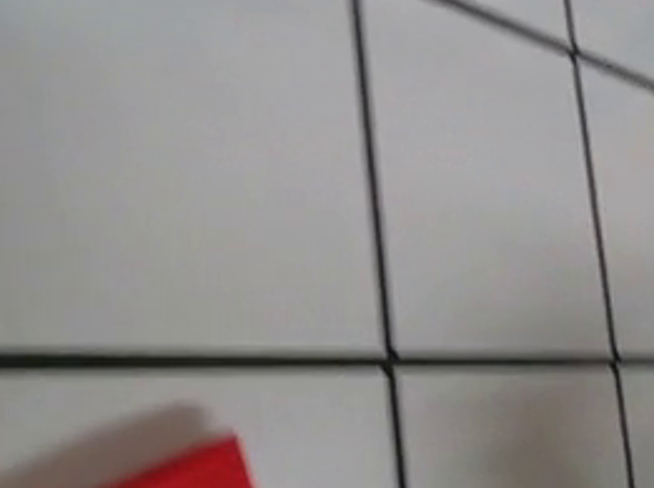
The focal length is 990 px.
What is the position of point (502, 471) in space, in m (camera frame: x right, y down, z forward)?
(0.045, 0.058, 0.246)

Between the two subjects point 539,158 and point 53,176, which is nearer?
point 53,176

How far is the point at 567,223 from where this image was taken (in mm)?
293

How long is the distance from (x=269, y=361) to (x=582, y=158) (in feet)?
0.48

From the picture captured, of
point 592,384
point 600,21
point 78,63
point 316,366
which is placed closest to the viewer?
point 78,63

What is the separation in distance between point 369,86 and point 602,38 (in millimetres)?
126

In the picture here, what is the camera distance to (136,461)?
177mm

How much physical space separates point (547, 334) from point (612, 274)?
44 millimetres

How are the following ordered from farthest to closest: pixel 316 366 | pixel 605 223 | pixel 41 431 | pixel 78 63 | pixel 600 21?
pixel 600 21 → pixel 605 223 → pixel 316 366 → pixel 78 63 → pixel 41 431

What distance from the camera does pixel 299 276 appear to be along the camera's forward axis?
0.21 metres

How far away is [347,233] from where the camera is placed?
8.92 inches

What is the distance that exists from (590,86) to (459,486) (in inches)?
5.89

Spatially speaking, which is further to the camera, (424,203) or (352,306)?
(424,203)

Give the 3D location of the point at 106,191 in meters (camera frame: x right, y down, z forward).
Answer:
(-0.040, -0.009, 0.186)

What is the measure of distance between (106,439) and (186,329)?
27 mm

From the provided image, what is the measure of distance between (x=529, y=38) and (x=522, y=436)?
0.400 feet

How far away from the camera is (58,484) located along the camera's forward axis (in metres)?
0.17

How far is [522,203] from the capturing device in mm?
278

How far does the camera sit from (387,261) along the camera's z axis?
23.4 cm

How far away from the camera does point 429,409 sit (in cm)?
23.3

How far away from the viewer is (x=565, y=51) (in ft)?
1.03

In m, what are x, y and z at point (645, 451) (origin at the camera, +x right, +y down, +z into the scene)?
(0.098, 0.064, 0.295)

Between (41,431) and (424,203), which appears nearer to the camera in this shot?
(41,431)
